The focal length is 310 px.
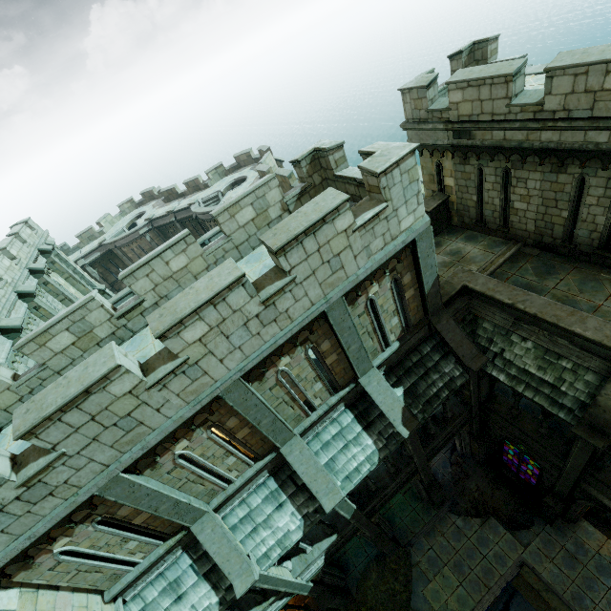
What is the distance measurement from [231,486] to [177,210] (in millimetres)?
31170

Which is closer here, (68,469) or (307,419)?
(68,469)

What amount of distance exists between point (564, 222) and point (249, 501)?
13.6 meters

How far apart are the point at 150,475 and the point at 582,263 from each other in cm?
1462

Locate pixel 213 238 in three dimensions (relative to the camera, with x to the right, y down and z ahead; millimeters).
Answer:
(-7398, -5405, 24531)

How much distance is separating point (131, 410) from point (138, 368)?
34.1 inches

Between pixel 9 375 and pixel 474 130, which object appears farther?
pixel 474 130

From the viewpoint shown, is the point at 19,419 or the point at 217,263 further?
the point at 217,263

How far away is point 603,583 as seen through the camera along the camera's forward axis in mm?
12133

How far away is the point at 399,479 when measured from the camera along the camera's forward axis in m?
12.3

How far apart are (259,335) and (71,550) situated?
21.8 ft

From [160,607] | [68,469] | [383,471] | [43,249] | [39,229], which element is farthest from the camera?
[39,229]

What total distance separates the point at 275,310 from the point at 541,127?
918 centimetres

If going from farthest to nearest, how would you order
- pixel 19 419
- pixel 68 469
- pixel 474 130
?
pixel 474 130 > pixel 68 469 > pixel 19 419

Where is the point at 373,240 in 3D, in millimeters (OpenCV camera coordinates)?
(1682, -1611, 7527)

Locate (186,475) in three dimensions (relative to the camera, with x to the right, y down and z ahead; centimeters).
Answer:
(-312, 447, 802)

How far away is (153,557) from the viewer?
8516mm

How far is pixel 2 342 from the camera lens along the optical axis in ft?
37.9

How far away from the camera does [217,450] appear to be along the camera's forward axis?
8.18 meters

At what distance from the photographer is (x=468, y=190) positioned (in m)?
12.3

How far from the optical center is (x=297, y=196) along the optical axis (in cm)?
964

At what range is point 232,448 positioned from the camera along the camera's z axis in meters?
8.43

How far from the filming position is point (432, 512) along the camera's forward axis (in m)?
15.5
